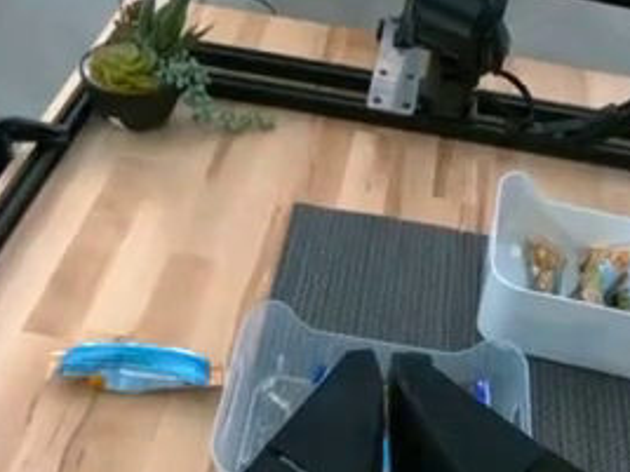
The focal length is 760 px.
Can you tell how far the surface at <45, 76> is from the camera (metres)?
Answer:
Roughly 2.220 m.
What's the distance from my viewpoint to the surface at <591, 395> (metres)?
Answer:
Roughly 0.594 m from the viewpoint.
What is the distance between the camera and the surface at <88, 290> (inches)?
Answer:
About 24.8 in.
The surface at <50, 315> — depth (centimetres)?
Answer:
That's 61.0 cm.
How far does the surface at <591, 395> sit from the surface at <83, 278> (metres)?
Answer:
That's roughly 0.424 m.
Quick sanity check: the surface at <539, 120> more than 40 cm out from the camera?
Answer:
Yes
